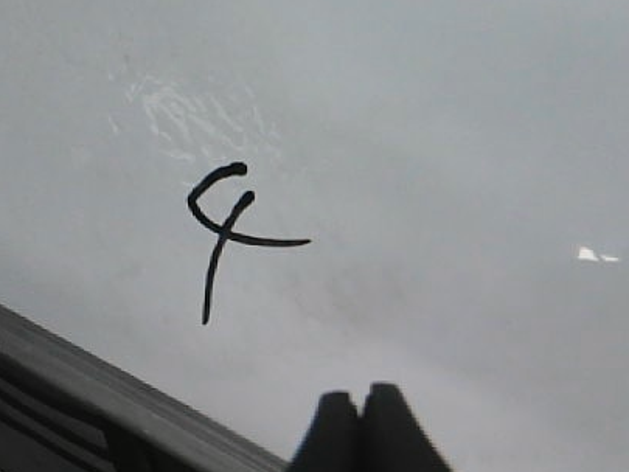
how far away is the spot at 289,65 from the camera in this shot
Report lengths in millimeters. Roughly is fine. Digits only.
282

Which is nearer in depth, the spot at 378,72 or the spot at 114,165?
spot at 378,72

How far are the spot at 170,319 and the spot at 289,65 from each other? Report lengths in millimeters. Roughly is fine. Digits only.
111

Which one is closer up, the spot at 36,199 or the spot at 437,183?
spot at 437,183

